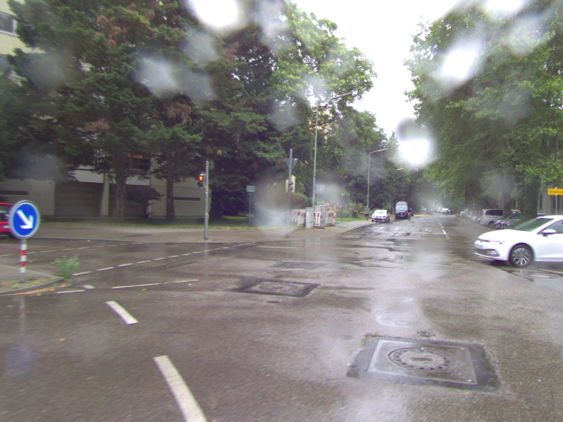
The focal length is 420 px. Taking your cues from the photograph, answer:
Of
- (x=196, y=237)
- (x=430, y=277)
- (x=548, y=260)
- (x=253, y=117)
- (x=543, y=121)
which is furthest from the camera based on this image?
(x=543, y=121)

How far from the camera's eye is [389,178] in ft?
230

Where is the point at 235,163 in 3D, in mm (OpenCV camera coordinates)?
(-2889, -2900, 27321)

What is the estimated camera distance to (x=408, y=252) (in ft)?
46.3

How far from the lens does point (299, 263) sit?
438 inches

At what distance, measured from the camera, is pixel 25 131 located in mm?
26312

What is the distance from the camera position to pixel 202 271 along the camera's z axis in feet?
32.1

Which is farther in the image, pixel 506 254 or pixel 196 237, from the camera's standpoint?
pixel 196 237

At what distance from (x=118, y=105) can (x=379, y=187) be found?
54278 mm

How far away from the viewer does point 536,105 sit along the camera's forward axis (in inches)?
966

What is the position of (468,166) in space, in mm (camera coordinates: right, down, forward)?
(20062, -4590, 43351)

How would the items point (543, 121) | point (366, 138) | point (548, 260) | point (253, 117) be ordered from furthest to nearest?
point (366, 138) → point (543, 121) → point (253, 117) → point (548, 260)

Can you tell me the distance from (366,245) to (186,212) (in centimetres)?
2548

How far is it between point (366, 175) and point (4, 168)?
172ft

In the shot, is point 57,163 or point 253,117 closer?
point 253,117

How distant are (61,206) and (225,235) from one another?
1977 cm

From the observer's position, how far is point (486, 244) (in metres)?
11.6

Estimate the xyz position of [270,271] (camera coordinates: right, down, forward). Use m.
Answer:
(-0.24, 1.32, 9.58)

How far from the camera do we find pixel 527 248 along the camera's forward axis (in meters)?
10.8

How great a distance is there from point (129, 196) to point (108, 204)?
6.73m

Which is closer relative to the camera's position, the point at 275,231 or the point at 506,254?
the point at 506,254

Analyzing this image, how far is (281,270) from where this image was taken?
9.77 m

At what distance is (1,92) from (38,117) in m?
3.52
